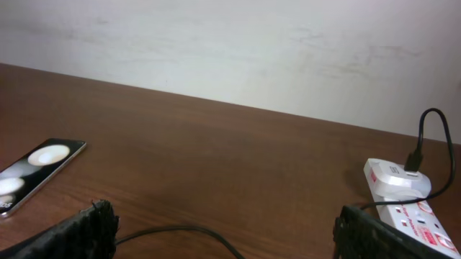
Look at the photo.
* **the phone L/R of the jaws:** left
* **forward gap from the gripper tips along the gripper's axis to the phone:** 21.6 cm
